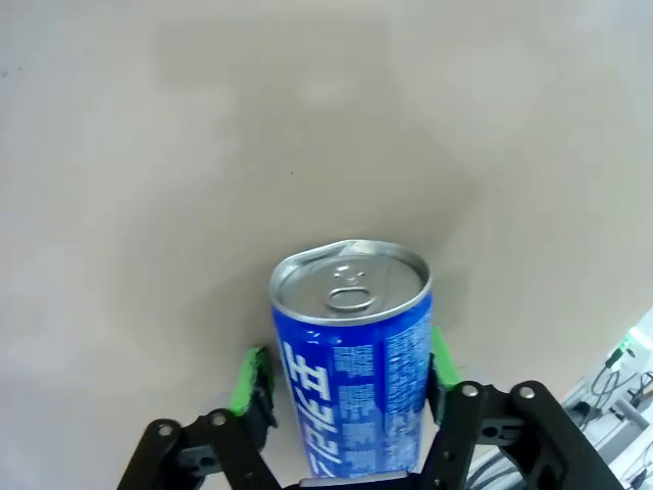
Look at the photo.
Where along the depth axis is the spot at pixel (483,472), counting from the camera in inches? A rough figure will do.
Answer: 19in
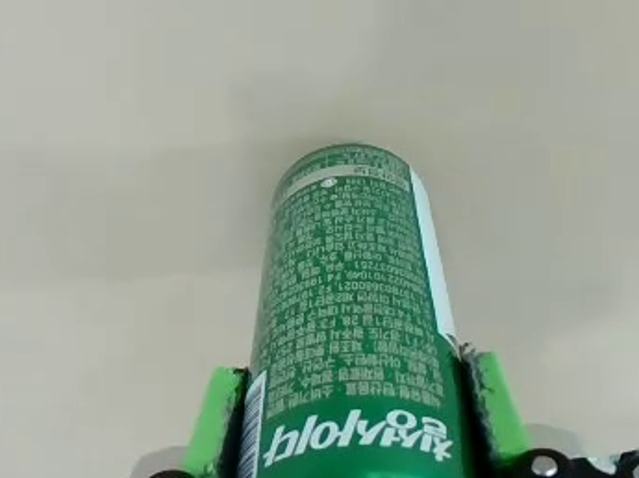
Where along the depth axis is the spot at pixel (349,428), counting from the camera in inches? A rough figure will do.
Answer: 5in
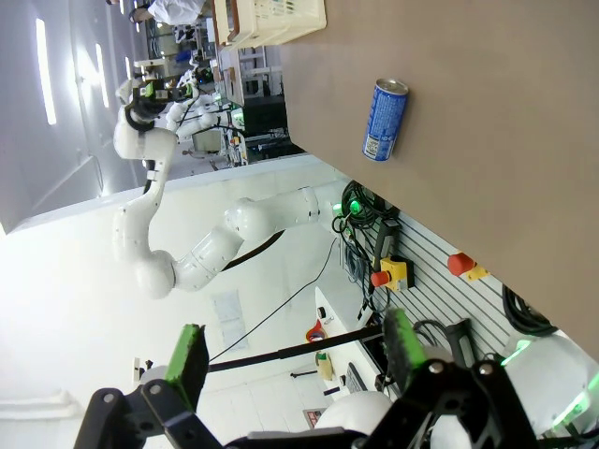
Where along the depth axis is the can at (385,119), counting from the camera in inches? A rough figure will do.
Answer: 19in
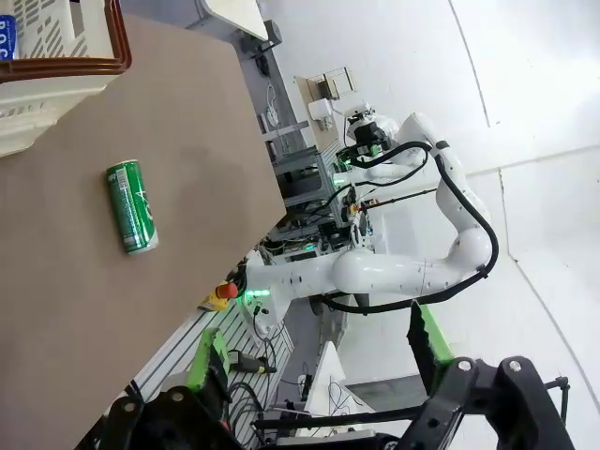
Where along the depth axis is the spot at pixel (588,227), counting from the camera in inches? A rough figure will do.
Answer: 130in
